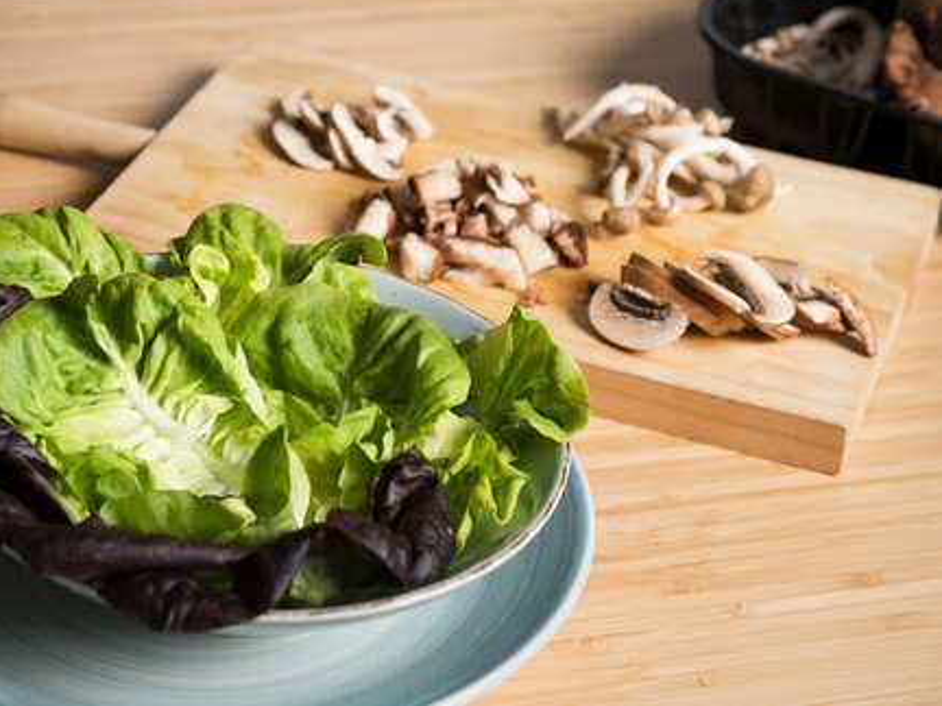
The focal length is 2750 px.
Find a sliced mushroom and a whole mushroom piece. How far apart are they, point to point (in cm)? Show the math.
Sliced mushroom: at (674, 295), depth ≈ 93.3 cm
Whole mushroom piece: at (635, 317), depth ≈ 92.8 cm
Difference in the image plane ≈ 1.6 cm
Depth difference = 93.3 − 92.8 = 0.5 cm
Distance = √(difference in the image plane² + depth difference²) = √(1.6² + 0.5²) = 1.7 cm
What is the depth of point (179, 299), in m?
0.811
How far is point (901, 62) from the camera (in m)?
1.064
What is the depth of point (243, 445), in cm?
80.2
